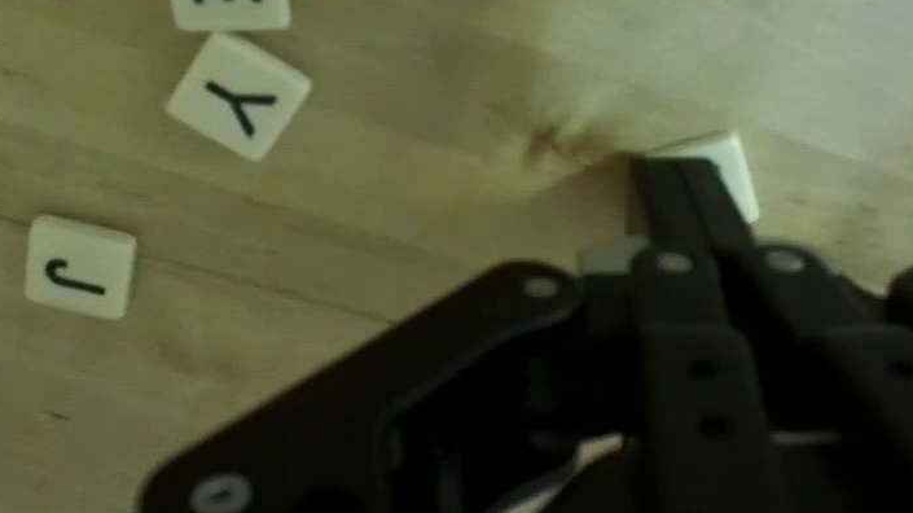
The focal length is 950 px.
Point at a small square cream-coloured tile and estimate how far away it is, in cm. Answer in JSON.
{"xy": [238, 97], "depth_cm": 16.4}
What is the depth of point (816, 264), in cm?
12.8
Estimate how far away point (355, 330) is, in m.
0.193
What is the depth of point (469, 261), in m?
0.184
